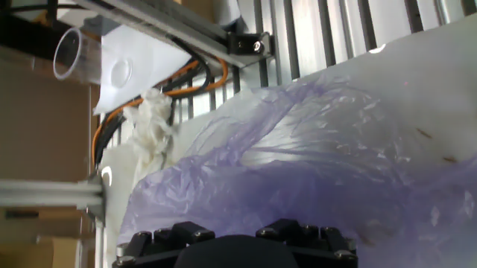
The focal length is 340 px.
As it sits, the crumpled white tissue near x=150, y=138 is 1.1 inches tall.
